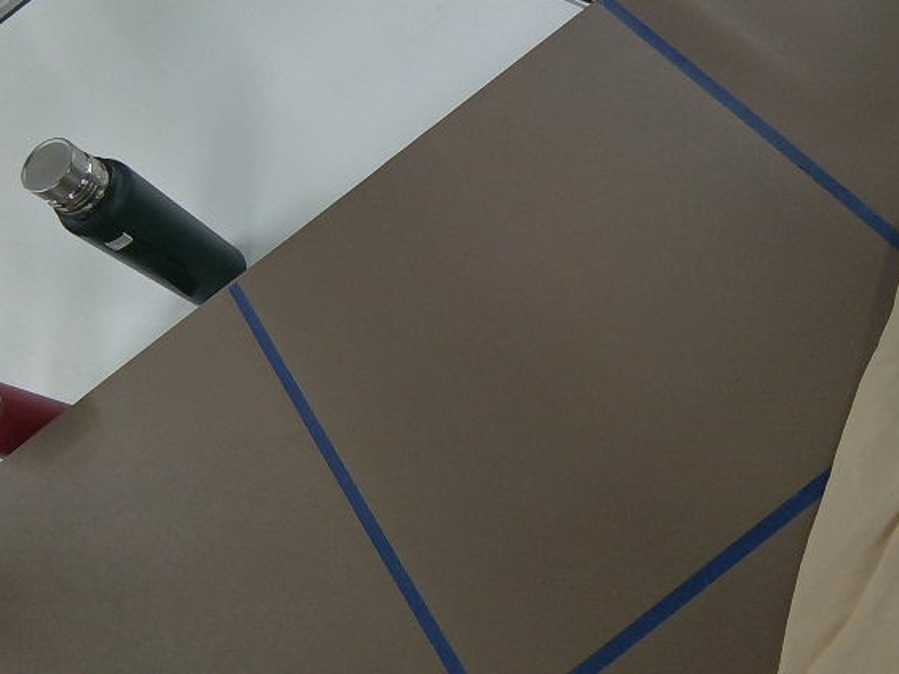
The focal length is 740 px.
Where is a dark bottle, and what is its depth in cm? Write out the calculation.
Position in the image: (104, 202)
Opposite edges: (109, 254), (153, 187)
Size in pixels = sqrt((153 - 109)^2 + (254 - 187)^2) = 80 px
True size ≈ 6.6 cm
Depth = focal length * true size / size in pixels = 740 * 6.6 / 80 = 61.0 cm
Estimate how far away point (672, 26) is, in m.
0.609
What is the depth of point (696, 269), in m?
0.530
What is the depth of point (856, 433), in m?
0.458
